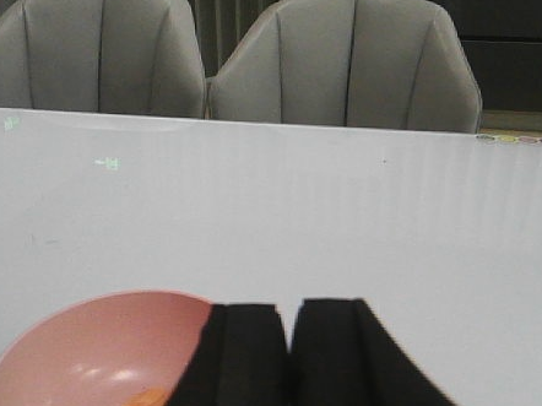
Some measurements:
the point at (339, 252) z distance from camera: 54.4 centimetres
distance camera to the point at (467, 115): 98.4 centimetres
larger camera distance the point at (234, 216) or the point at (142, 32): the point at (142, 32)
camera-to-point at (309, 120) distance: 115.0 centimetres
